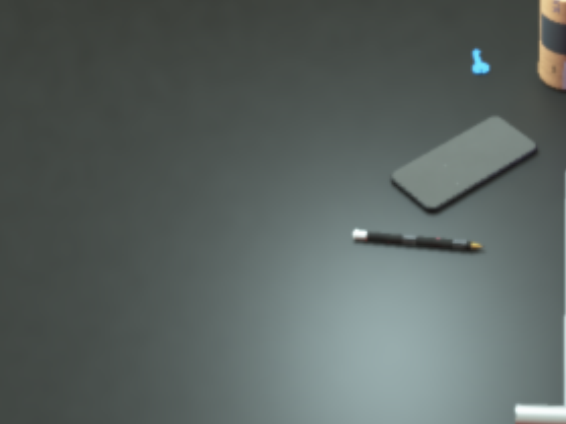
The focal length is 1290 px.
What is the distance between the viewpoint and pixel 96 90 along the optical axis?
5.093 ft

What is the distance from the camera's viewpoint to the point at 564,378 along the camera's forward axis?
1.14 metres

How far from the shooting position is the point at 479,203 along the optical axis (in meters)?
1.34

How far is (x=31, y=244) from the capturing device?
4.508 ft

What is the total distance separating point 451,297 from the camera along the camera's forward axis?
124.9 cm

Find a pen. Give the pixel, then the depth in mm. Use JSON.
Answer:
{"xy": [416, 240], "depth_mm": 1299}

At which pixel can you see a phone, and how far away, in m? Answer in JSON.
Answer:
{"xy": [463, 163], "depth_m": 1.375}

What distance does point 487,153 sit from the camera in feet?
4.53
